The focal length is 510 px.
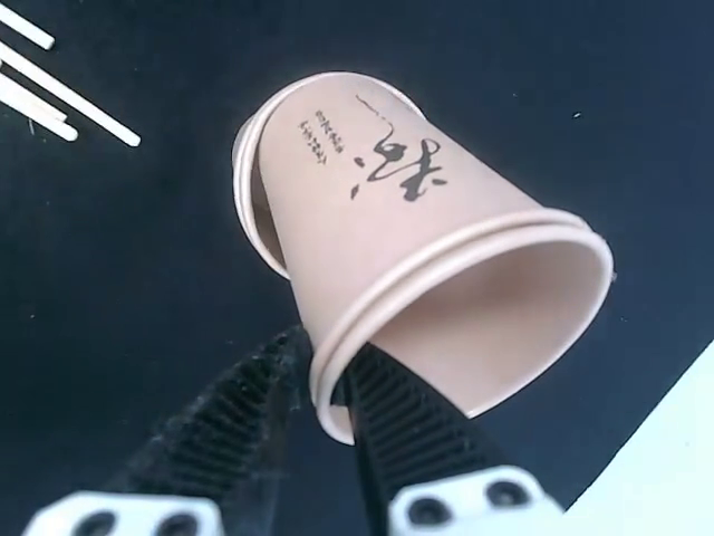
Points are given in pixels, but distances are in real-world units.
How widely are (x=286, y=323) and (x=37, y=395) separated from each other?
0.13 meters

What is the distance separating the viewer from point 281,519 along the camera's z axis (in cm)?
33.9

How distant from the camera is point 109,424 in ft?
0.89

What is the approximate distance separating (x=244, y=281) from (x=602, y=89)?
0.24 meters

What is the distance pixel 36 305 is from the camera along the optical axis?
9.32 inches

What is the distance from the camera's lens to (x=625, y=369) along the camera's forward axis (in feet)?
1.37

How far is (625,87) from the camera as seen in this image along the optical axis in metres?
0.32

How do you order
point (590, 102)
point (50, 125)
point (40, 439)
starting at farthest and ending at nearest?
point (590, 102)
point (40, 439)
point (50, 125)

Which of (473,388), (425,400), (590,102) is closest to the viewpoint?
(425,400)

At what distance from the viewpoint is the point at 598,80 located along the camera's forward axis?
0.31 metres

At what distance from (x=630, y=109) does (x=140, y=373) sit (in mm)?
333

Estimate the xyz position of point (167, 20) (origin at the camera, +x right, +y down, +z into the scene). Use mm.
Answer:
(-78, -102, 216)

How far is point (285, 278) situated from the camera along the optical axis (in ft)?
0.91

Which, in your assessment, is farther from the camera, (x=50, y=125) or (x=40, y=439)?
(x=40, y=439)

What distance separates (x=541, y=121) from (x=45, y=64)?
25.7 cm

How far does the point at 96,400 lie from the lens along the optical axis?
264mm

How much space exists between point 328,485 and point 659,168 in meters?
0.31

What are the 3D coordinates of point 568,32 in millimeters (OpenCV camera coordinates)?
(123, -130, 289)

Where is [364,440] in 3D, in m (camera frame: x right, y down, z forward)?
(0.002, 0.033, 0.095)

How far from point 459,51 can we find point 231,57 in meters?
0.12

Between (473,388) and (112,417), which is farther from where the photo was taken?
(112,417)

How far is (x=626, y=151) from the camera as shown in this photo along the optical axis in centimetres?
33.6

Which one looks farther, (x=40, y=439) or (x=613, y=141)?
(x=613, y=141)
